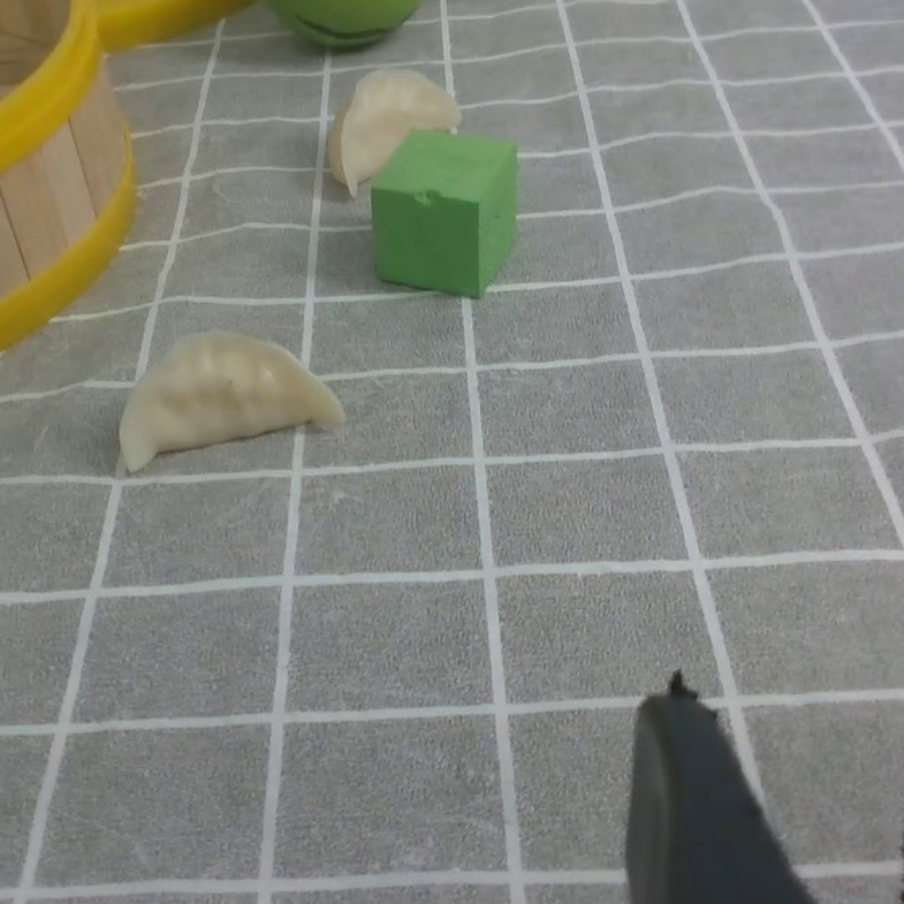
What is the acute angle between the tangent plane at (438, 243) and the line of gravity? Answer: About 1°.
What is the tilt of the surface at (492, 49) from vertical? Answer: About 90°.
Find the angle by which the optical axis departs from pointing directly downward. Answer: About 48°.
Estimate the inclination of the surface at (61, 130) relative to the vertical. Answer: About 2°.
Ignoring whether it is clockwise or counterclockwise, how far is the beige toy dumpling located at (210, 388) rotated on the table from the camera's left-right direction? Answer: About 14°.
